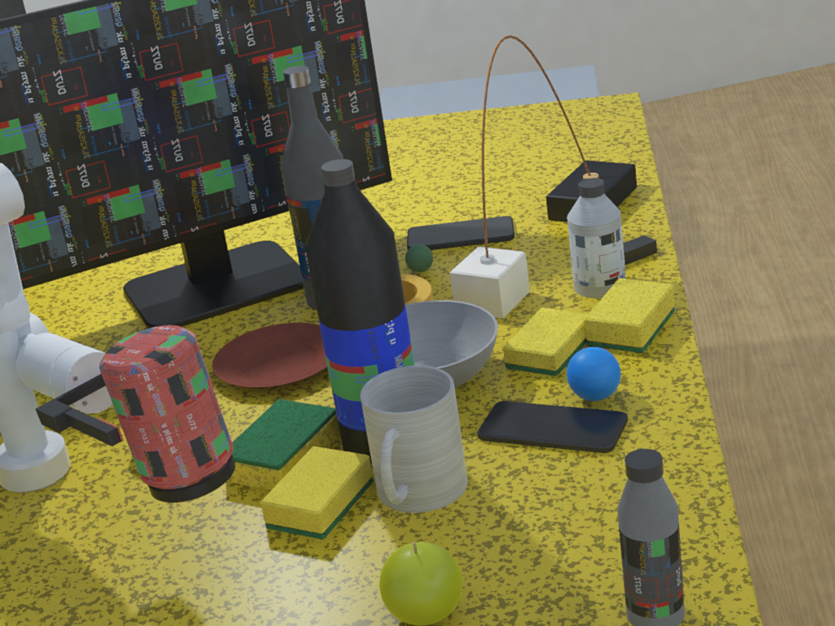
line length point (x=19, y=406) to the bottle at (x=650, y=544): 0.69 m
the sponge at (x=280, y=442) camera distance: 1.50 m
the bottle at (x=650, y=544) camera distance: 1.18 m
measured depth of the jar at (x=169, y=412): 1.26 m
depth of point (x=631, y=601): 1.22 m
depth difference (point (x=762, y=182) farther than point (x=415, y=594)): 2.47 m
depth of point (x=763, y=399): 2.79 m
